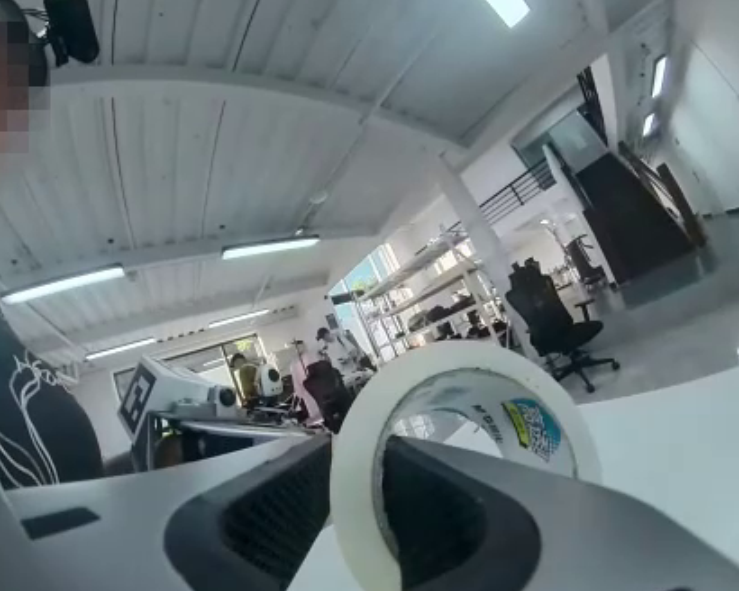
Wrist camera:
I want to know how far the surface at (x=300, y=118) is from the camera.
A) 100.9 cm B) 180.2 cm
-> A
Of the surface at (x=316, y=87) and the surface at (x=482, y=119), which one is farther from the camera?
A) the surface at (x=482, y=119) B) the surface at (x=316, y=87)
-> A
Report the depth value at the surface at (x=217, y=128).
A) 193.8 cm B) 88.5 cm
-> B
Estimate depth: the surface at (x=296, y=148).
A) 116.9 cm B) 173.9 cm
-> A
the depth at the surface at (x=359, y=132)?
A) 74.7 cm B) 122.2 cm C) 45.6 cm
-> B
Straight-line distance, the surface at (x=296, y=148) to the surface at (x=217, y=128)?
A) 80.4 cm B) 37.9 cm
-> B
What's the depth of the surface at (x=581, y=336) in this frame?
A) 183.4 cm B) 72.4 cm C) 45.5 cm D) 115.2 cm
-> D
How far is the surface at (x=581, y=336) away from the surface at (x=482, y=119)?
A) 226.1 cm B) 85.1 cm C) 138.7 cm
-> C
